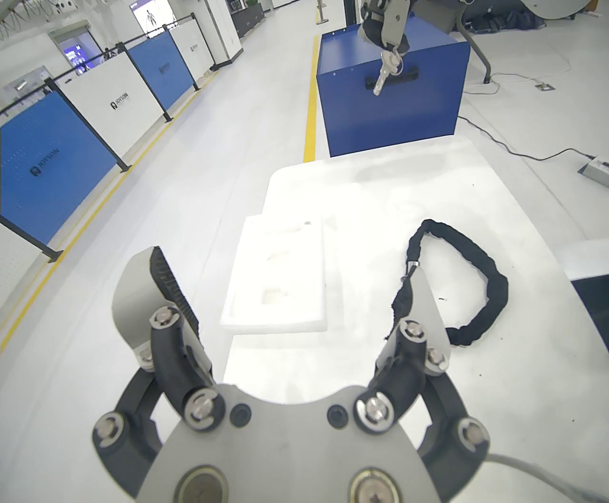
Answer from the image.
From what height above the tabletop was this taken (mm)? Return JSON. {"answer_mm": 400}
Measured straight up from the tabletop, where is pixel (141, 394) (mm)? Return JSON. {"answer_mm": 328}
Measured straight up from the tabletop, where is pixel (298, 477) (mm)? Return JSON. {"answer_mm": 335}
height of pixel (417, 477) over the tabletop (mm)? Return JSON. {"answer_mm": 328}
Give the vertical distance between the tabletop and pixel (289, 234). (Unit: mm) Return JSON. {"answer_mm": 29}
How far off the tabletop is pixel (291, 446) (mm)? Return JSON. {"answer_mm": 334}
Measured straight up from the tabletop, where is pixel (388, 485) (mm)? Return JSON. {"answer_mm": 330}
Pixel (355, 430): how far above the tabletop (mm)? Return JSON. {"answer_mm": 328}
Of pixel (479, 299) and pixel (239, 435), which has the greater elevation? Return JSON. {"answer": "pixel (239, 435)"}
